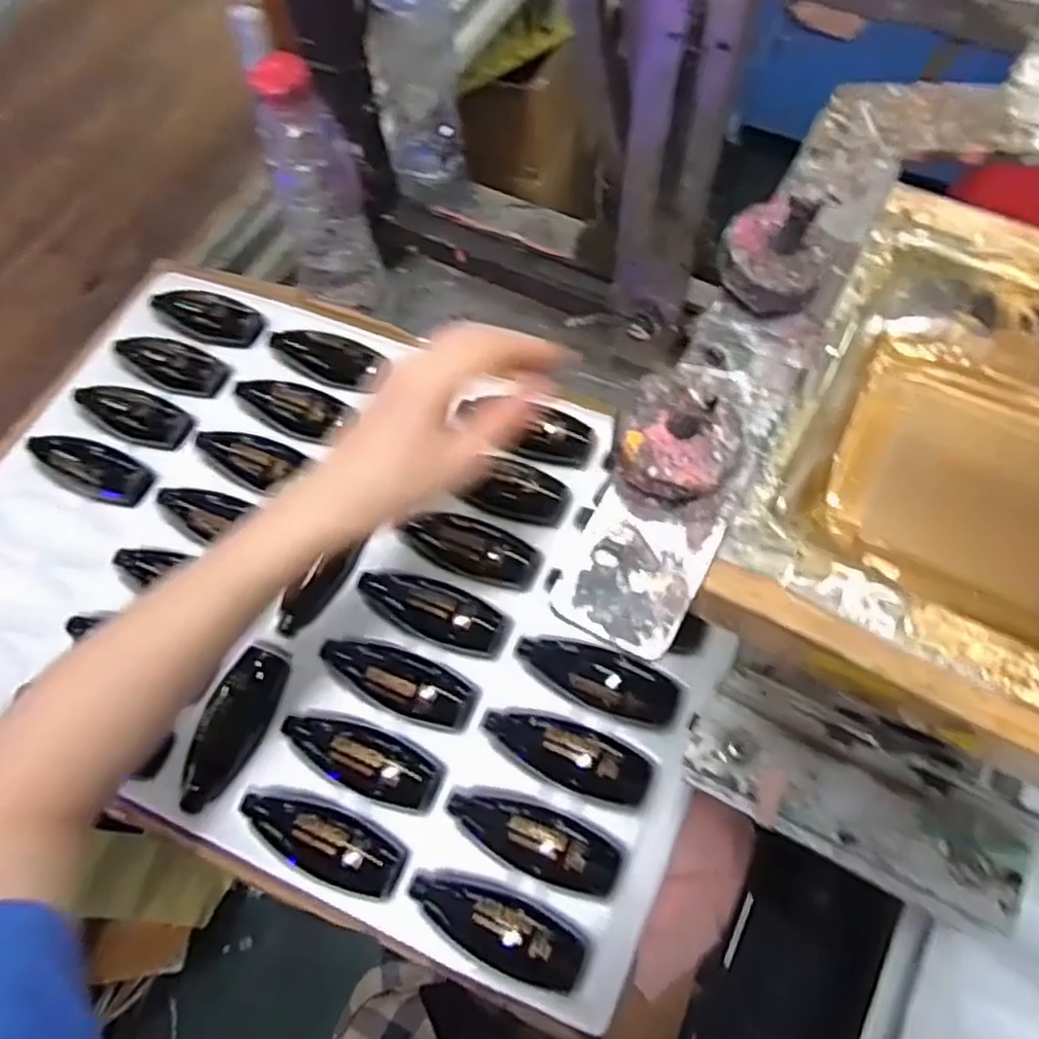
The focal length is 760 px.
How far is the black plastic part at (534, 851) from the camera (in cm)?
44.6
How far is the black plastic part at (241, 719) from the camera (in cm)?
46.8
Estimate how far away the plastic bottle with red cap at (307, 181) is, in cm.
56.6
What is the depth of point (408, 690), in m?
0.456
